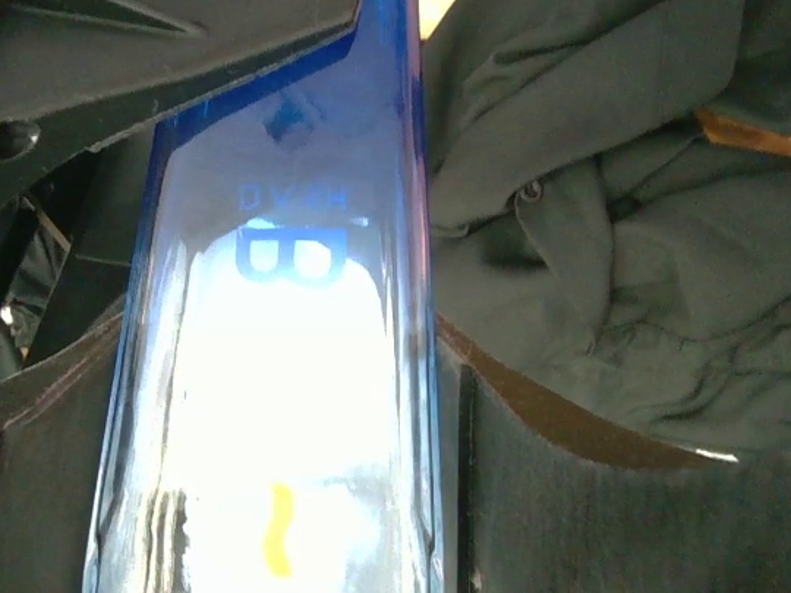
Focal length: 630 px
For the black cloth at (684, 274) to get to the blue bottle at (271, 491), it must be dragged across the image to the left.
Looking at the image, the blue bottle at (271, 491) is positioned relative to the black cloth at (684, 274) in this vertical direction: down.
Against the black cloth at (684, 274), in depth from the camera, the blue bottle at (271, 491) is closer.
